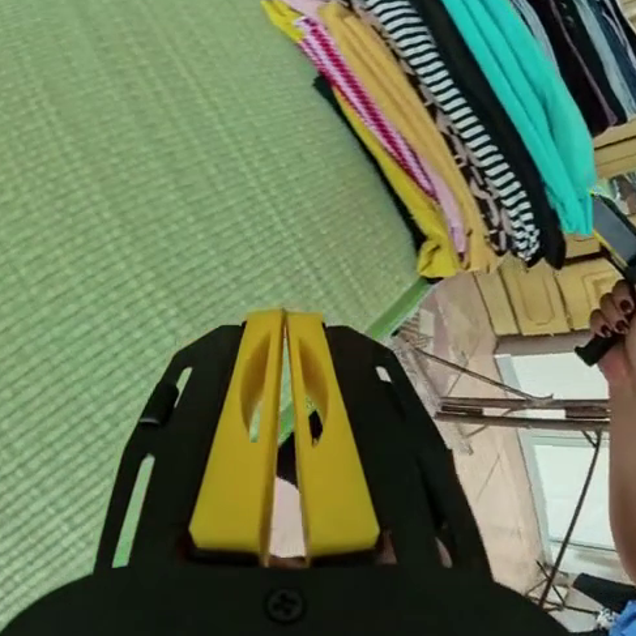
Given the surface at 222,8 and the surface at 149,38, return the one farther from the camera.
the surface at 222,8
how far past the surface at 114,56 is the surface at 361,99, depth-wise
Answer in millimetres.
156 millimetres
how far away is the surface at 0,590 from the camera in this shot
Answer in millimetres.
202 millimetres
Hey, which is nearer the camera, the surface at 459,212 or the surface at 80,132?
the surface at 80,132
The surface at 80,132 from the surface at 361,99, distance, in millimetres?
397 millimetres
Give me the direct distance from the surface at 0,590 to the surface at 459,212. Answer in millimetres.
724 millimetres
